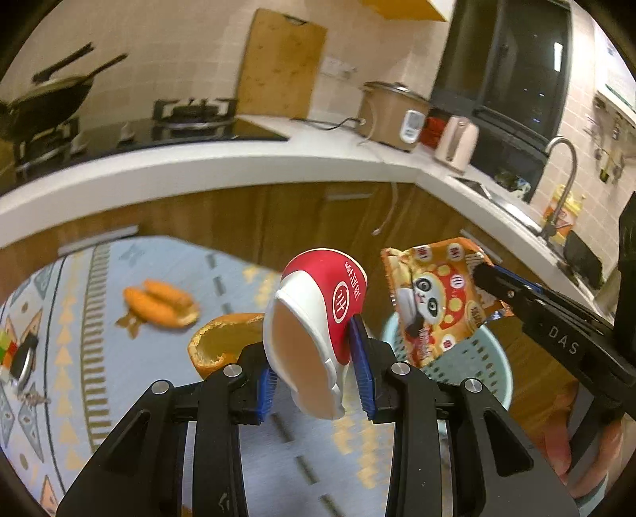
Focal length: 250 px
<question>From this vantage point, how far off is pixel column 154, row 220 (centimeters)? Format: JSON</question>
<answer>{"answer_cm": 29.9}</answer>
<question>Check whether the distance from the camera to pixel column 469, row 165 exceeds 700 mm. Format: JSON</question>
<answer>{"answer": true}</answer>
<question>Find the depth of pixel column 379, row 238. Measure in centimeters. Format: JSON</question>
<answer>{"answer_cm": 75.1}</answer>
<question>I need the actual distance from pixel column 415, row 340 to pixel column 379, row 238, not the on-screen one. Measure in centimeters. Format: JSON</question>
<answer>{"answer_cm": 62.7}</answer>
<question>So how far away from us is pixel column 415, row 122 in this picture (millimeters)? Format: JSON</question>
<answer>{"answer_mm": 702}</answer>
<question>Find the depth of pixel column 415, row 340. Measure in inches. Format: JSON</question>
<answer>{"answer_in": 6.0}</answer>
